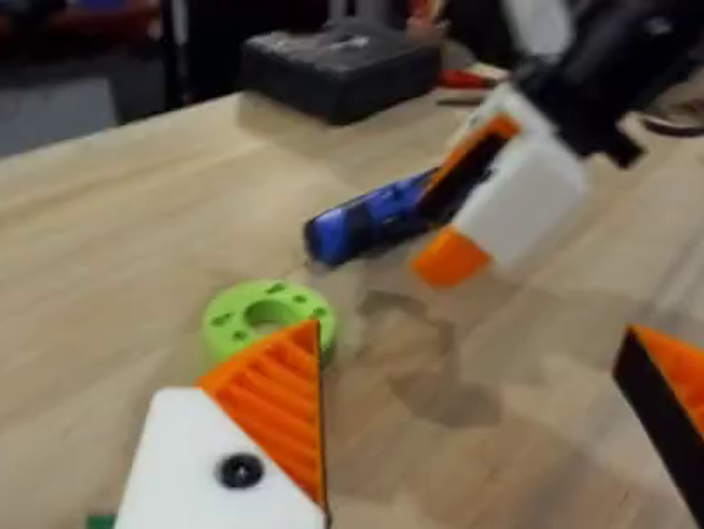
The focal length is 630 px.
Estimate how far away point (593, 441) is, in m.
0.39
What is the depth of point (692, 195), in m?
0.68
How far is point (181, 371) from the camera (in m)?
0.40
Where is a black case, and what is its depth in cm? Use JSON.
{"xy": [339, 72], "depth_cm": 71.5}
